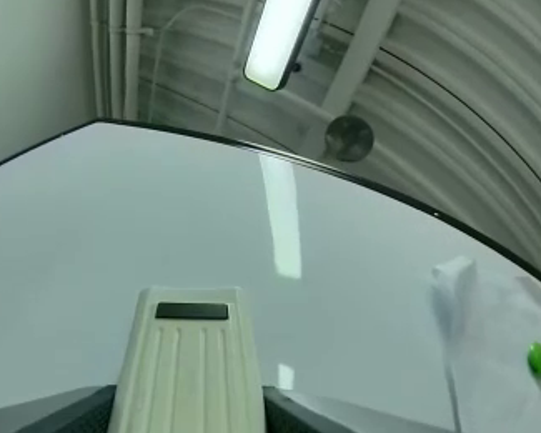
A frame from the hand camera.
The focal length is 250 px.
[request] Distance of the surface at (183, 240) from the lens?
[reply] The depth is 0.19 metres.
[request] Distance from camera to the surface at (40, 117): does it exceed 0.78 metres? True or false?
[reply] True.
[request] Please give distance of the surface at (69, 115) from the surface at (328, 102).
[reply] About 1.87 metres apart.
